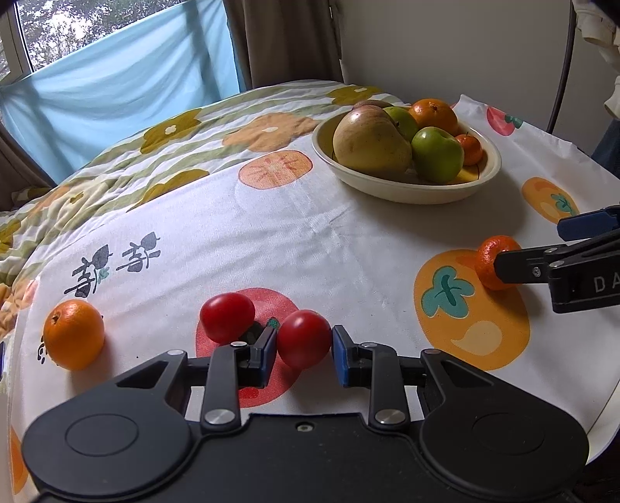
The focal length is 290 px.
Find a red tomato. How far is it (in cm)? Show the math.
Location: (303, 339)
Opposite edges: (282, 360), (324, 318)
Size in the image = sqrt((324 - 282)**2 + (360 - 318)**2) = 59 px
Actual size ~ 3.1 cm
Distance = focal length * actual size / size in the image = 290 * 3.1 / 59 = 15.2 cm
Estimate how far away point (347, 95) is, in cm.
92.4
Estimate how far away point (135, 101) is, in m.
1.109
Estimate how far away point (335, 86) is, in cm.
104.1
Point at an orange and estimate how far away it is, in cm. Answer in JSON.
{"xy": [74, 335], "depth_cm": 15.5}
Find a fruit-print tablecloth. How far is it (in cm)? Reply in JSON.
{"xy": [310, 240], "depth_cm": 22.9}
